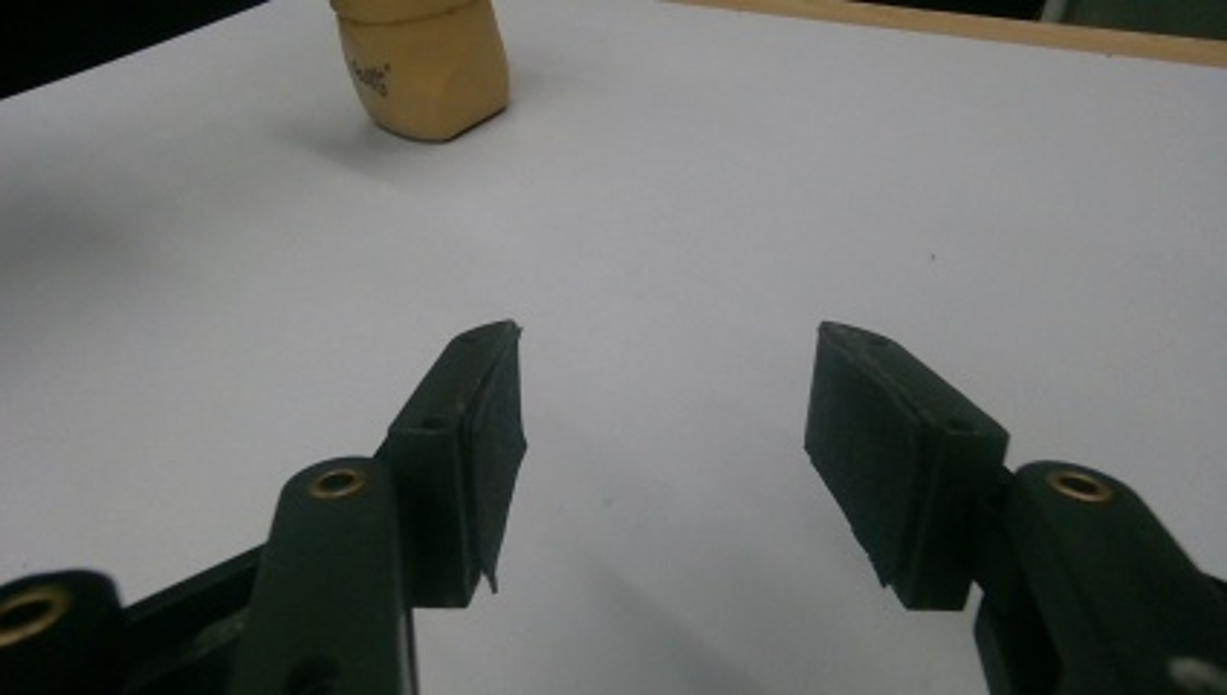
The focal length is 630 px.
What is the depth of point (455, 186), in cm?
28.2
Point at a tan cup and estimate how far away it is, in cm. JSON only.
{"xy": [421, 44], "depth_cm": 28.2}
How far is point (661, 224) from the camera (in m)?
0.24
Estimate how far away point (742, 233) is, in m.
0.23
